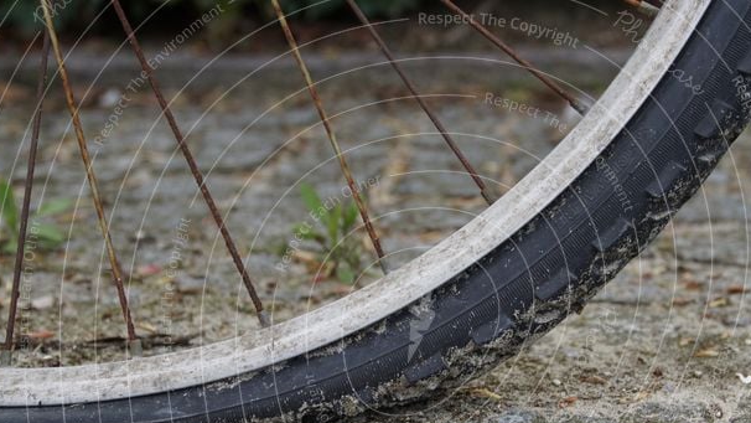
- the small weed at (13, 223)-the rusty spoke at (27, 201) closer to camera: the rusty spoke
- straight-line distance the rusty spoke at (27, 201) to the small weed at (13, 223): 19.9 centimetres
